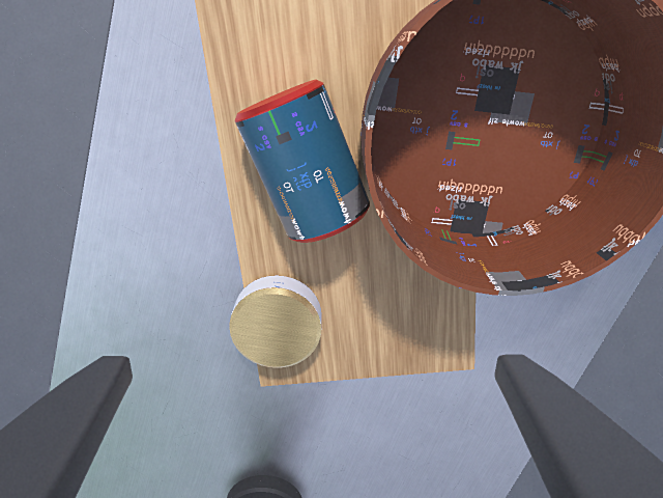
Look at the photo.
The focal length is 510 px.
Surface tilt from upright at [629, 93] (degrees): 5 deg
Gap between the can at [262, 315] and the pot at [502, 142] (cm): 10.9 cm
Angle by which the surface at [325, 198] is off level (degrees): 13 deg
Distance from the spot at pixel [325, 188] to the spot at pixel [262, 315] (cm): 14.6 cm
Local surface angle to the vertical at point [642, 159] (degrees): 2 deg
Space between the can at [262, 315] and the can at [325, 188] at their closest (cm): 5.3 cm
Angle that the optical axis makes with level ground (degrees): 68 deg
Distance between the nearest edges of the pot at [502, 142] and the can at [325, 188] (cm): 0.6 cm
